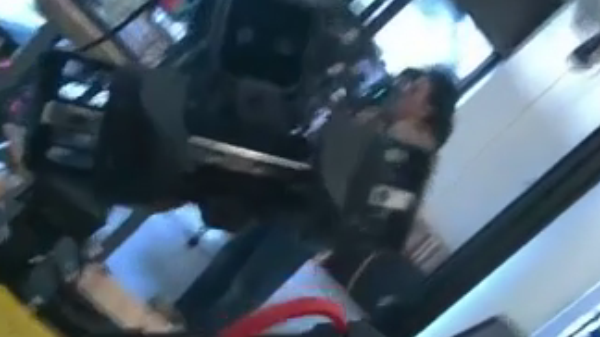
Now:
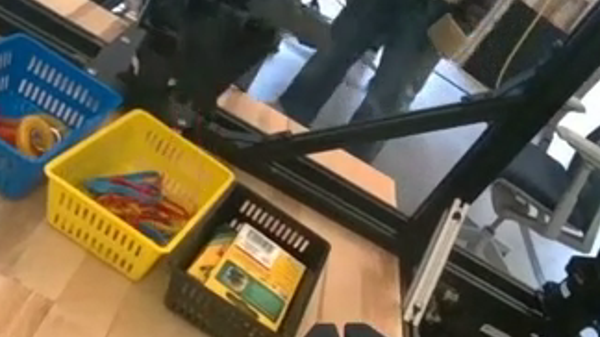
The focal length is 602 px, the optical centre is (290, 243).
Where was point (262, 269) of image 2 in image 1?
out of view
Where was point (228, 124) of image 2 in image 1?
[84, 309]
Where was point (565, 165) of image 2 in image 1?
out of view
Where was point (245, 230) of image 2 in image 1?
out of view
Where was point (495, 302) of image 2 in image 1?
out of view
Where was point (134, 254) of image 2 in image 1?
out of view
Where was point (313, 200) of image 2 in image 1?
out of view
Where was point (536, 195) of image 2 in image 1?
out of view
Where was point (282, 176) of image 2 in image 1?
out of view
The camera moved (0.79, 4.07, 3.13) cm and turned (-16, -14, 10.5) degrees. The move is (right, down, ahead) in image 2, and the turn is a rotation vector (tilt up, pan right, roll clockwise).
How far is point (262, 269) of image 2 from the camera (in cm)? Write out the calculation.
Match in image 1: out of view, so can't triangulate
Depth by eye ≈ 53.0 cm
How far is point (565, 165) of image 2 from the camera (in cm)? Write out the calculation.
Match in image 1: out of view, so can't triangulate
Depth by eye ≈ 228.8 cm
